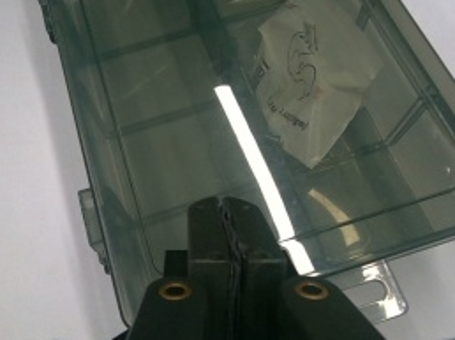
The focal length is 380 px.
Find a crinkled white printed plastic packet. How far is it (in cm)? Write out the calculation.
Location: (320, 64)
Edge pixels: (266, 116), (358, 29)
Apparent span = √((358 - 266)² + (116 - 29)²) = 127 px
Real span ≈ 5.6 cm
Distance = focal length · real span / apparent span = 380 · 5.6 / 127 = 16.8 cm
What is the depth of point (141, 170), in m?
0.182
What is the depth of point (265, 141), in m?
0.183
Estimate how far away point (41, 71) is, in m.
0.207
